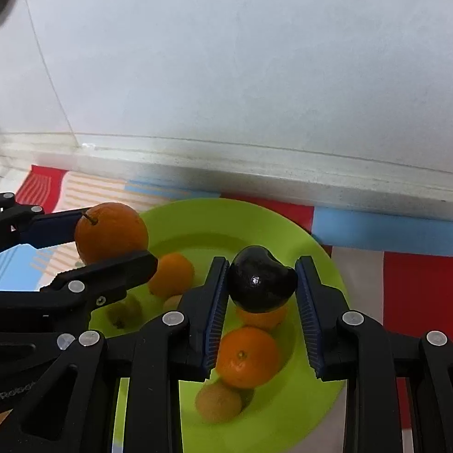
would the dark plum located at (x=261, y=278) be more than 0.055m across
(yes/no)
no
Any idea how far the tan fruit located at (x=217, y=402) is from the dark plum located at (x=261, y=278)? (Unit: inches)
3.9in
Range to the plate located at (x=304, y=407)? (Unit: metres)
0.136m
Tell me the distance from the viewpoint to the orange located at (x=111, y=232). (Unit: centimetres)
12.4cm
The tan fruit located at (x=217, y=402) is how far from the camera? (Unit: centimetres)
13.2cm
